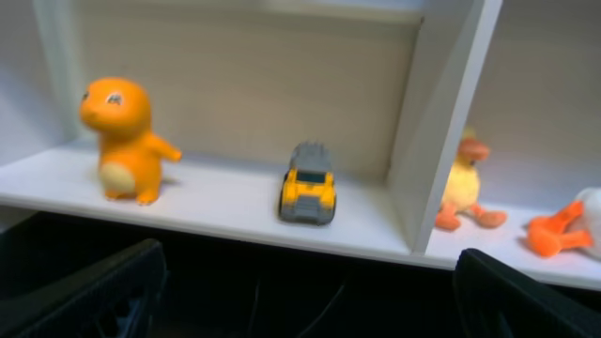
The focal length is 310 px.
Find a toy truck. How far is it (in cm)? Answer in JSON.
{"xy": [307, 196], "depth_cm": 31.9}
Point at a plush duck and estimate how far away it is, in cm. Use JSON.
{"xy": [462, 191], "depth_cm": 36.5}
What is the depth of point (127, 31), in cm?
44.8
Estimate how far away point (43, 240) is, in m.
0.412
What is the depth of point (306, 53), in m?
0.424
